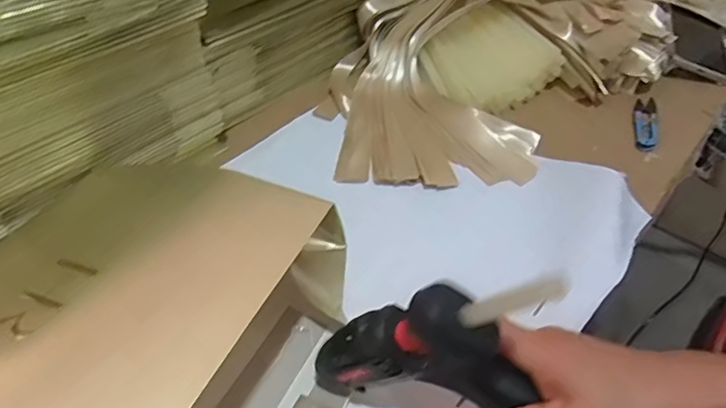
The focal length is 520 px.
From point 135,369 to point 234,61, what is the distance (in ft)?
1.169

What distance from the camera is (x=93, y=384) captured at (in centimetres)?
53.7

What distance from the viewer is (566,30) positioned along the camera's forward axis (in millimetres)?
668

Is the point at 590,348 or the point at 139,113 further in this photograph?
the point at 139,113

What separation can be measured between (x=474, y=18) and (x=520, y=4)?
0.196 ft

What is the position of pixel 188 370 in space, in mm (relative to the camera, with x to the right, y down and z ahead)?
(-194, 184, 575)

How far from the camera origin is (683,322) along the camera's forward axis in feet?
4.354

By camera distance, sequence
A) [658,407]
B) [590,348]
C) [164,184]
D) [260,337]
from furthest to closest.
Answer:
1. [164,184]
2. [260,337]
3. [590,348]
4. [658,407]

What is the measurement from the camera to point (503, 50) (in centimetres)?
68.0

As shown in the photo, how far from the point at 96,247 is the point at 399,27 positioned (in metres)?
0.456

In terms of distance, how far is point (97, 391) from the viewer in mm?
535

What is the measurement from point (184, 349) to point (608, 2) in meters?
0.719

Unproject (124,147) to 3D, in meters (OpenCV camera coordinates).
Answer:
(-0.249, -0.059, 0.541)

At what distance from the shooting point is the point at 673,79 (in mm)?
685

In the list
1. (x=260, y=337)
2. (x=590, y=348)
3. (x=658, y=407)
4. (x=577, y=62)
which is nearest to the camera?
(x=658, y=407)

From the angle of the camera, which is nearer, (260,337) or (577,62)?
(260,337)

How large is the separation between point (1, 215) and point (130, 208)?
0.128m

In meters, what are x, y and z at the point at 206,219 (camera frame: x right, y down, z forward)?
(-0.184, 0.019, 0.611)

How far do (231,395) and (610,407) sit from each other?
30.0 cm

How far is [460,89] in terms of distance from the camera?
2.122 ft

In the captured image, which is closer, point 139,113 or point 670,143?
point 139,113

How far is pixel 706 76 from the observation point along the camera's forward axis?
69.5 centimetres

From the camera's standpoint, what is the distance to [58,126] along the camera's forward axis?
483mm
